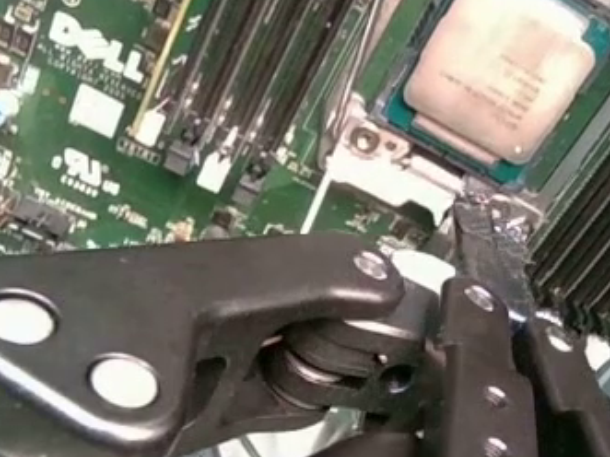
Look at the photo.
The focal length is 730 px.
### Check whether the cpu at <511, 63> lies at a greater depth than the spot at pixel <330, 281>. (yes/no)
Yes.

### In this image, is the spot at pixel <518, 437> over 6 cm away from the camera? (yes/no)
Yes.

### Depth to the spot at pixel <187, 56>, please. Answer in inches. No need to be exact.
8 in.

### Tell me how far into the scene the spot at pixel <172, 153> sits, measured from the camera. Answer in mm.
211 mm.

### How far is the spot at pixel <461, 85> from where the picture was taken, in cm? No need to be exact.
20 cm.

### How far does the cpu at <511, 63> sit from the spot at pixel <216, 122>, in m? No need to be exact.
0.08 m.

